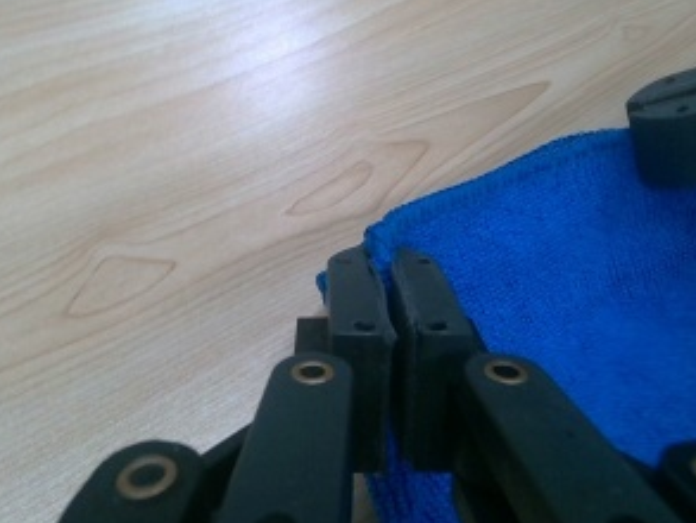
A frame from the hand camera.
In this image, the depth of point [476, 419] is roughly 6.6 cm.
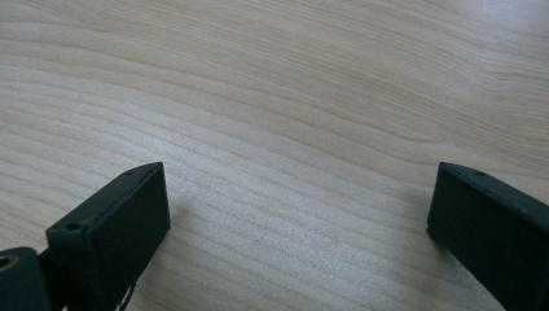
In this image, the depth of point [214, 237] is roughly 9.6 cm.
